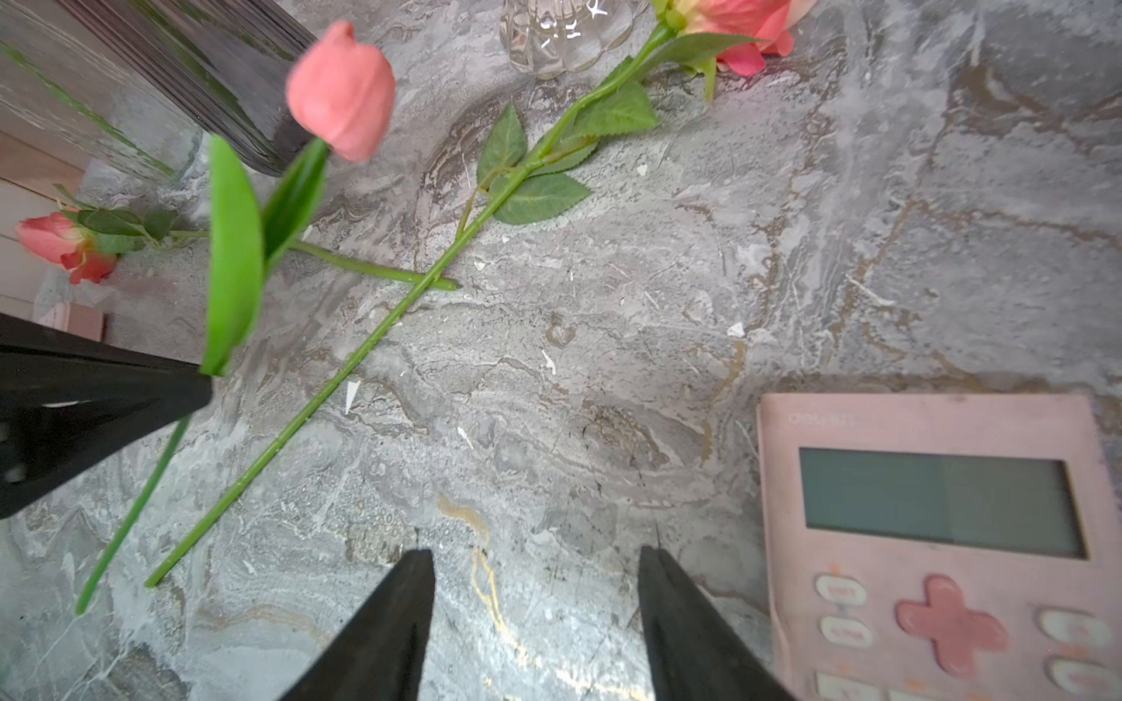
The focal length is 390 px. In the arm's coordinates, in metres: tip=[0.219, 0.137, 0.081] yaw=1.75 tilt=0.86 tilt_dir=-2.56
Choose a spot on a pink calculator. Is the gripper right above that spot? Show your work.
Pink calculator: at (935, 545)
Where the gripper would land: (616, 533)
Offset right in the image ≈ 0.096 m
Offset up in the image ≈ 0.004 m
Image right, in the arm's axes = (cos(yaw), sin(yaw)) = (cos(1.75), sin(1.75)) = (-0.178, 0.984)
Image up, in the arm's axes = (-sin(yaw), cos(yaw)) = (-0.984, -0.178)
Move = offset right * image right + offset up * image up = 0.096 * (-0.178, 0.984) + 0.004 * (-0.984, -0.178) = (-0.021, 0.094) m
New position = tip + move = (0.219, 0.137) + (-0.021, 0.094) = (0.198, 0.231) m
Length of the move = sqrt((-0.021)^2 + 0.094^2) = 0.096 m
Lined up (within 0.02 m)? 0.096 >= 0.02, so no
